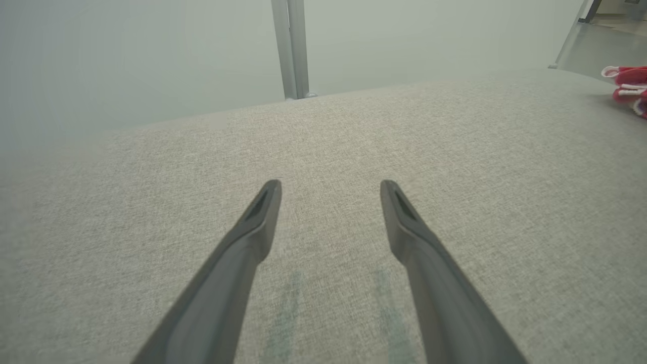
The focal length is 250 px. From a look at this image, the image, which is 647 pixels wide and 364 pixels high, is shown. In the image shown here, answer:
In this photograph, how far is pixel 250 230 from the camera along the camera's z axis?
7.7 cm

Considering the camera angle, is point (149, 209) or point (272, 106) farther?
point (272, 106)

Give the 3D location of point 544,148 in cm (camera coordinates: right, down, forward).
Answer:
(21.0, -2.5, 22.6)

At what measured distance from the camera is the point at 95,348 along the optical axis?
113 mm

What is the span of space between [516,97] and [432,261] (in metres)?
0.363

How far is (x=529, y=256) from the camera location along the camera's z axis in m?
0.144

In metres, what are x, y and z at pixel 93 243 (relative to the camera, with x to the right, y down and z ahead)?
(-0.152, 0.046, 0.158)

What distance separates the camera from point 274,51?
1.914 ft

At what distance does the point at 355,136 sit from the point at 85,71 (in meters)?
0.606

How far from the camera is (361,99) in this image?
337 mm

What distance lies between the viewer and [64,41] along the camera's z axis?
0.450 m

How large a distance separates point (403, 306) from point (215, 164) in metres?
0.184

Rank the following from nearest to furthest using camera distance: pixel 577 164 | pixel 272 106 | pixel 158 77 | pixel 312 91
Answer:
pixel 577 164 < pixel 272 106 < pixel 158 77 < pixel 312 91

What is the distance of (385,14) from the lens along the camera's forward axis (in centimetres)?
61.8

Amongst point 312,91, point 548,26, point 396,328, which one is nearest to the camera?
point 396,328

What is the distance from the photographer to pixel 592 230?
0.514ft

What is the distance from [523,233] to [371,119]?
0.175m

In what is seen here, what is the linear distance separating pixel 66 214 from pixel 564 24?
4.318 feet

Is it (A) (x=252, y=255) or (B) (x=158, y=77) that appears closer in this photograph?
(A) (x=252, y=255)

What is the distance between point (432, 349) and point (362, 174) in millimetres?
148

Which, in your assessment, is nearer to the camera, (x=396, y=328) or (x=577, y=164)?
(x=396, y=328)

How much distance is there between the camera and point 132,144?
0.262 metres

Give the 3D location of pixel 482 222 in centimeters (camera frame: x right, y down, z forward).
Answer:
(10.7, 3.2, 16.3)
